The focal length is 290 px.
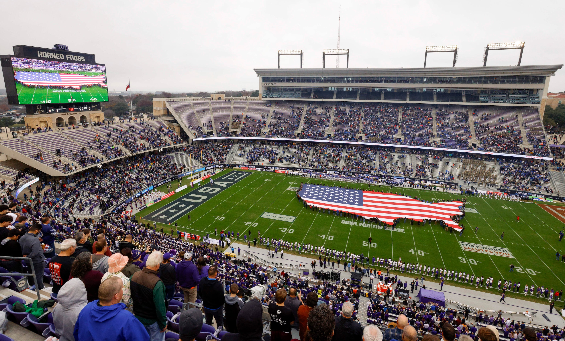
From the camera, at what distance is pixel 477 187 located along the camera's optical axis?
40037 millimetres

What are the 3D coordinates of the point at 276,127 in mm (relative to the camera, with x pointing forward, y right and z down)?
(57653, -1134, -8532)

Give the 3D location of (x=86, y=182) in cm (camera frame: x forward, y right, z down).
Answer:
(3374, -2271, 141)

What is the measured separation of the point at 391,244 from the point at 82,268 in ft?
80.9

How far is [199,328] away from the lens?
13.4 feet

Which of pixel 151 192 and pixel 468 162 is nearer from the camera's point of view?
pixel 151 192

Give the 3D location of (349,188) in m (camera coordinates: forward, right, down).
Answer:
(38.77, 8.98, 2.37)

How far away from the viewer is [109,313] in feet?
11.5

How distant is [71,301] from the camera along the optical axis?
13.8 ft

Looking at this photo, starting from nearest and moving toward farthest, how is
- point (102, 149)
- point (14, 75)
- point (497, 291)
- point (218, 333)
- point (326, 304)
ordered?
1. point (326, 304)
2. point (218, 333)
3. point (497, 291)
4. point (14, 75)
5. point (102, 149)

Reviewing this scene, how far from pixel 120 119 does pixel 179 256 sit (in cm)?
4979

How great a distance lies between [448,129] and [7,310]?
57.1 metres

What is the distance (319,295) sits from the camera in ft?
54.1

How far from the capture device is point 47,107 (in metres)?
37.2

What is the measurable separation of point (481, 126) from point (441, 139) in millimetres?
7417

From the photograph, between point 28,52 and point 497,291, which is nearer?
point 497,291

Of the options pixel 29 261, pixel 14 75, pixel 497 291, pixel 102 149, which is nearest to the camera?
pixel 29 261

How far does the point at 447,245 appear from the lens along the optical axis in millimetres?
25458

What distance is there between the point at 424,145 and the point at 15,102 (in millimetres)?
56151

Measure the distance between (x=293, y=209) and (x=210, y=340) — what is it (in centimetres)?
2763

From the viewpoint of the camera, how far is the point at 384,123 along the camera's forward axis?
53977mm

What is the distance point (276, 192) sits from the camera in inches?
1496
